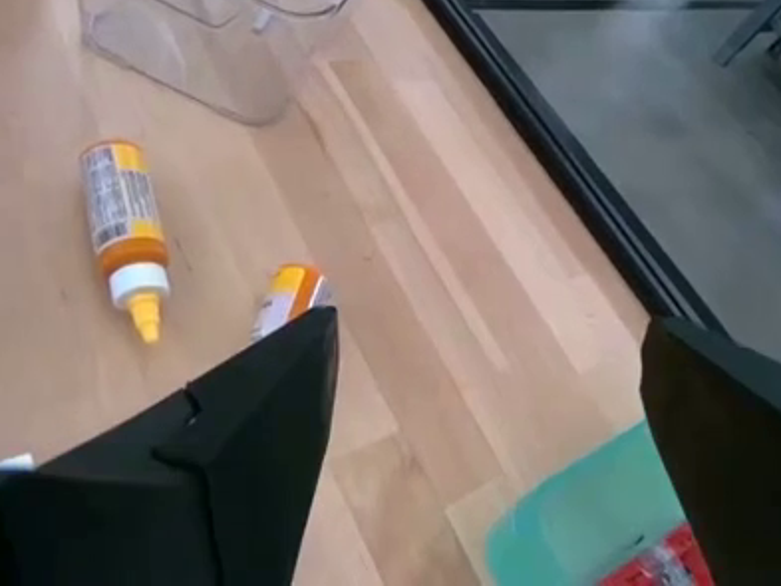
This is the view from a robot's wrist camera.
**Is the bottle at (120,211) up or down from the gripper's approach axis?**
down

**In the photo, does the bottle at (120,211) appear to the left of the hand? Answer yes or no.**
yes

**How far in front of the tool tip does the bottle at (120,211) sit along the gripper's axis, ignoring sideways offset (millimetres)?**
around 223 mm

